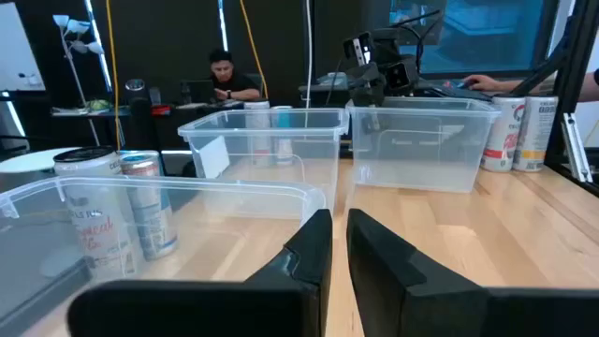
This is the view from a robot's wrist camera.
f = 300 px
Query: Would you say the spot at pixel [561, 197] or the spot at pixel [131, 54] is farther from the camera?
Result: the spot at pixel [131, 54]
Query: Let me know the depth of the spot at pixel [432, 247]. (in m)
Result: 0.40 m
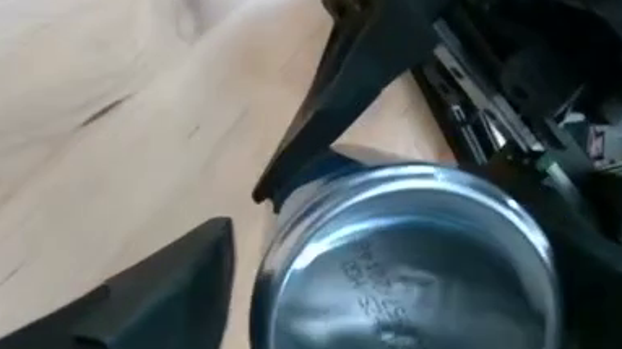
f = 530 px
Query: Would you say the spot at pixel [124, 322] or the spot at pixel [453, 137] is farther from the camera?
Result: the spot at pixel [453, 137]
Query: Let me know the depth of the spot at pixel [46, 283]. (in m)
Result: 0.21 m
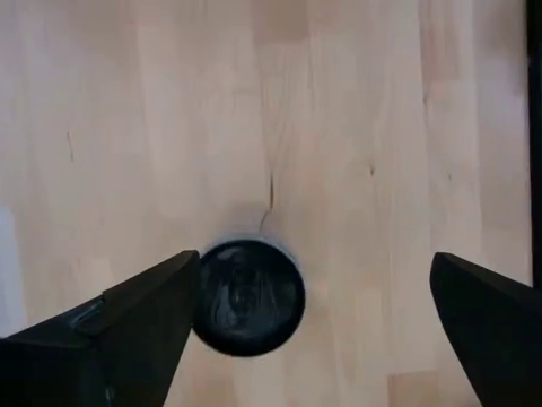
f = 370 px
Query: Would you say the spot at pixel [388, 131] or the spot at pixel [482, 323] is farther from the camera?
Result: the spot at pixel [388, 131]
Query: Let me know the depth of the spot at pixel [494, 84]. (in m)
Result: 0.32 m
